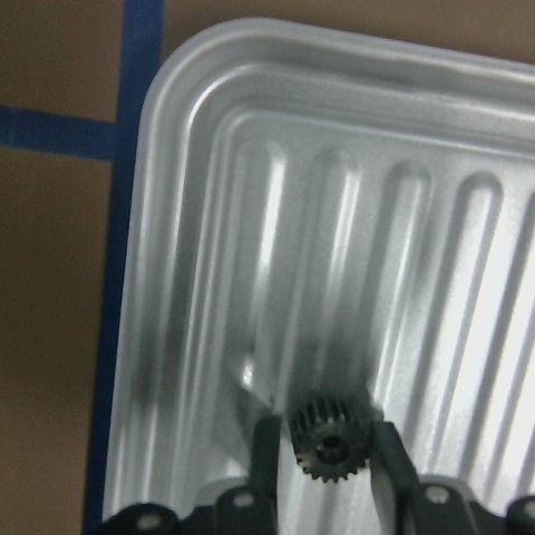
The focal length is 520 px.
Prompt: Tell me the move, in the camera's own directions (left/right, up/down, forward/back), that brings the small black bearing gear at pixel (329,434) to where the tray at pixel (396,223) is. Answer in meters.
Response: 0.019 m to the right; 0.060 m up; 0.001 m back.

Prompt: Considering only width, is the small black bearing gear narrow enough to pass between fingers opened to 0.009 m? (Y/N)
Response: N.

